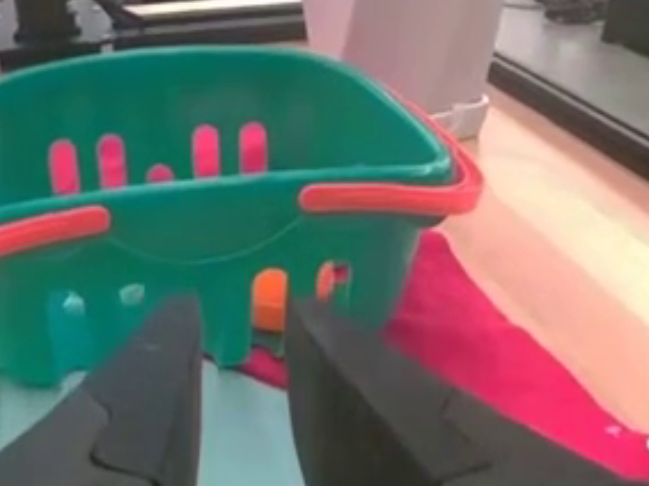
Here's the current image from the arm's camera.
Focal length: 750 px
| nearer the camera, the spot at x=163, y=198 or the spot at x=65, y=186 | spot at x=163, y=198 |
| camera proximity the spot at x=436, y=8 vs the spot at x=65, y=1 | spot at x=436, y=8 |
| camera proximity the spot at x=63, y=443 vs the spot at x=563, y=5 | spot at x=63, y=443 |
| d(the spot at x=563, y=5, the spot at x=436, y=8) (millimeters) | 3361 |
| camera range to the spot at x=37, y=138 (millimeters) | 373 |
